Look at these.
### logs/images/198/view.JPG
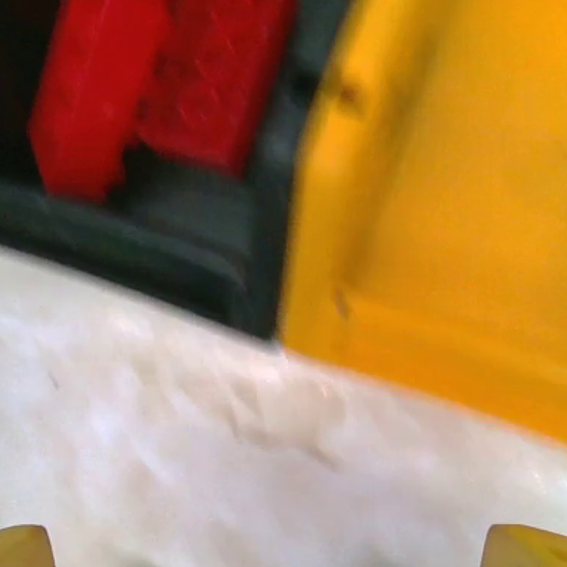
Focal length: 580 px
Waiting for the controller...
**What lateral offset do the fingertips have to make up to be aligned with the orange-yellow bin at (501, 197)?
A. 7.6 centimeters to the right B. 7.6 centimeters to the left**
A

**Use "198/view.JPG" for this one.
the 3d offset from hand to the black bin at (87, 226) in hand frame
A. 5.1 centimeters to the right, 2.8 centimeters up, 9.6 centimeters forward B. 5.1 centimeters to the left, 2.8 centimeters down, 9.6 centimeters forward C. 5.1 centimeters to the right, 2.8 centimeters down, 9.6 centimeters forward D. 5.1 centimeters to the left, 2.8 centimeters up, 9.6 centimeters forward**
D

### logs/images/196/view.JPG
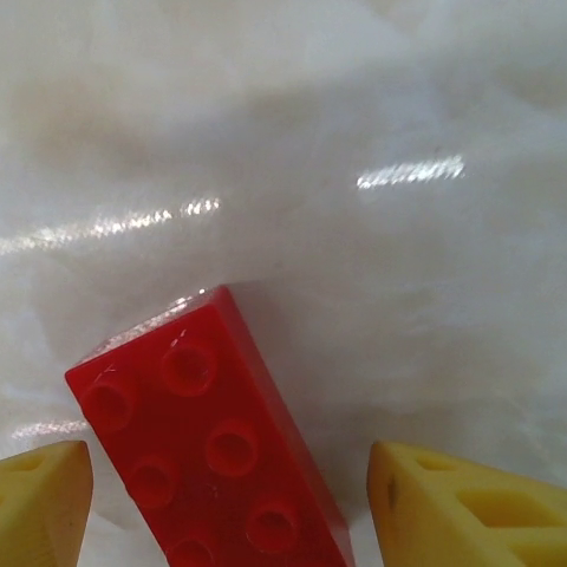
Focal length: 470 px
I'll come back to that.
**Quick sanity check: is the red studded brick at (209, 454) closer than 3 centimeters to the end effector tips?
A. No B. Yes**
B

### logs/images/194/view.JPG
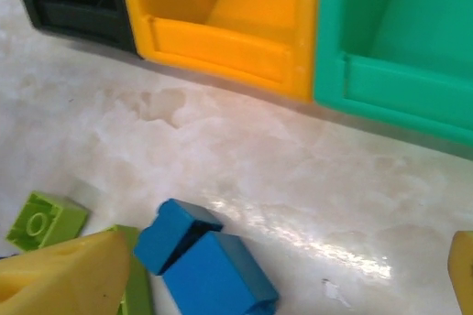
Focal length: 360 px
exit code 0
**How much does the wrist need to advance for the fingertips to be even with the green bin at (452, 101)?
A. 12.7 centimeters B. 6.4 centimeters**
B

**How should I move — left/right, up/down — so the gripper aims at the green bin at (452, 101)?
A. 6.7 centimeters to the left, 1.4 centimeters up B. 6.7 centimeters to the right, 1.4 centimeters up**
B

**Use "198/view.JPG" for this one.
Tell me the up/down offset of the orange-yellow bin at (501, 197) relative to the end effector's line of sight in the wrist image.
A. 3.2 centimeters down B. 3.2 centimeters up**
B

